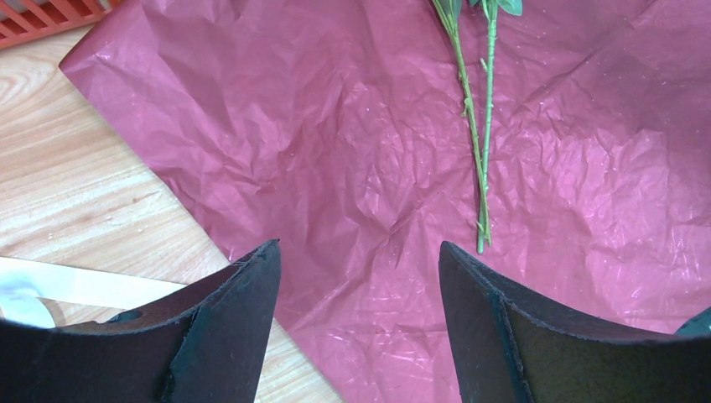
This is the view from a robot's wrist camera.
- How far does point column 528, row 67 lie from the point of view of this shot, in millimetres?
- Approx. 373 mm.
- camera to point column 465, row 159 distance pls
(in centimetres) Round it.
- Approx. 35 cm.
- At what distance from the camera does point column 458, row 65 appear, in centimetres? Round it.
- Approx. 36 cm.
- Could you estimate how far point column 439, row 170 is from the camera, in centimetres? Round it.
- Approx. 34 cm.
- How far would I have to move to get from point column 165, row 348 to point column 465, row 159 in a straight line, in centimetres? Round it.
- Approx. 33 cm.
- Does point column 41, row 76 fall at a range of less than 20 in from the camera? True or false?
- True.
